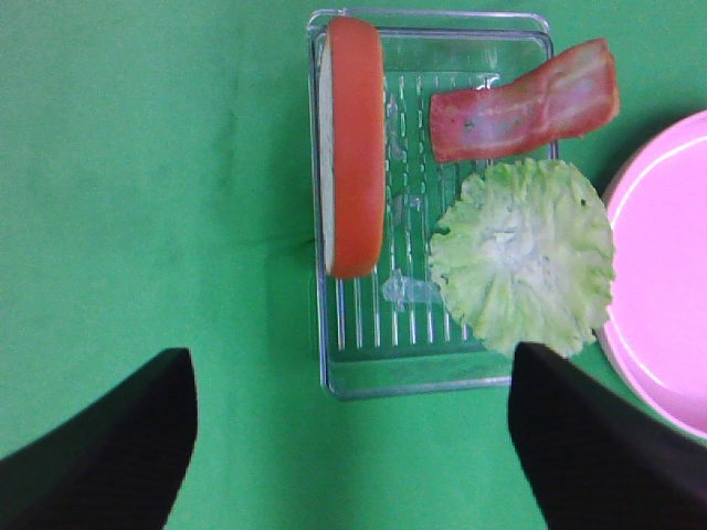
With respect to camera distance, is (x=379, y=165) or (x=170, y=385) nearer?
(x=170, y=385)

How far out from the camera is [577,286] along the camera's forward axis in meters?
0.285

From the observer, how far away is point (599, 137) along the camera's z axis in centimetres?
36.2

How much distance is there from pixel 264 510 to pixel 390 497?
0.247 feet

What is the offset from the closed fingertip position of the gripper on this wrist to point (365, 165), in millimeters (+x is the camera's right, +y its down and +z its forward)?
(5, -59, 76)

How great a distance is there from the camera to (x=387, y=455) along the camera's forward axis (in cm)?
33.2

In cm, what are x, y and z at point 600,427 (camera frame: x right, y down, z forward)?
(3.8, 2.9, 8.4)

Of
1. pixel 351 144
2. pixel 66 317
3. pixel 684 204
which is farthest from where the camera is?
pixel 684 204

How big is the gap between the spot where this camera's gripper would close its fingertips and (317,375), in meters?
0.212

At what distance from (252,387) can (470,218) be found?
0.544 ft

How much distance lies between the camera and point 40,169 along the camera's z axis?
302mm

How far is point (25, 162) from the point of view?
0.301 m

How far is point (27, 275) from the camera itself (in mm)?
299

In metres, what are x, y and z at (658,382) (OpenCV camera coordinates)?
(0.195, 0.090, 0.349)

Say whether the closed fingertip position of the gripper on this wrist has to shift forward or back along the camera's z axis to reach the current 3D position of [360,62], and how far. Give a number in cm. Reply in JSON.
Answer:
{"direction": "forward", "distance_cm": 8.0}

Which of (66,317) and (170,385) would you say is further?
(66,317)

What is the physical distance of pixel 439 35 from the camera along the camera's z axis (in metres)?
0.301

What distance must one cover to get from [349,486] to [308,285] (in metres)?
0.122

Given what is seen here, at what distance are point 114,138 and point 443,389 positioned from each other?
228 millimetres

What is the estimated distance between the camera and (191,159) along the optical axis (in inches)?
12.47

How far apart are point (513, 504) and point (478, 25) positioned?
29.2 cm

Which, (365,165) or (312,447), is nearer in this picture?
(365,165)

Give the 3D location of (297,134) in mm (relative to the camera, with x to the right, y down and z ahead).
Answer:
(-32, -64, 328)

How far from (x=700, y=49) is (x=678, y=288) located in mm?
168

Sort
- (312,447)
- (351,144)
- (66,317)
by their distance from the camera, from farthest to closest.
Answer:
1. (312,447)
2. (66,317)
3. (351,144)

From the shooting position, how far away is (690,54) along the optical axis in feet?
1.240

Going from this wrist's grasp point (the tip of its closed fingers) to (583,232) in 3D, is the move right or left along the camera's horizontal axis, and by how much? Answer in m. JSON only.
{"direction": "right", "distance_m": 0.118}
